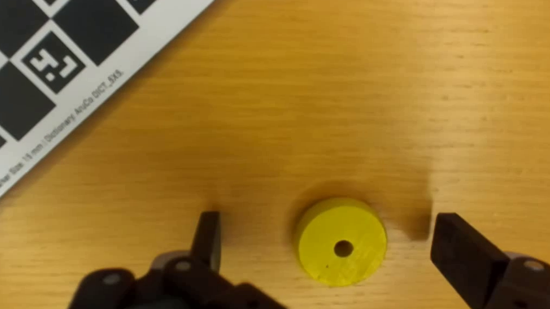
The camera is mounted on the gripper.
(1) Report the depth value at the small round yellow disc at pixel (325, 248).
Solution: Roughly 0.155 metres.
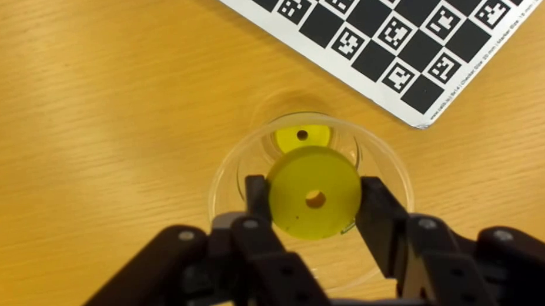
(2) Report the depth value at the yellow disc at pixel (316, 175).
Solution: Roughly 0.162 metres.
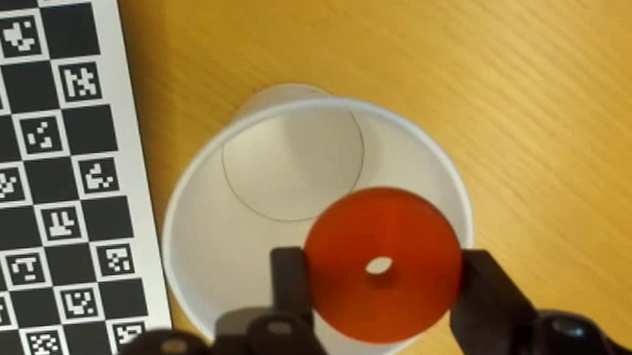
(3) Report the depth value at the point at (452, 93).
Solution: Roughly 0.308 metres.
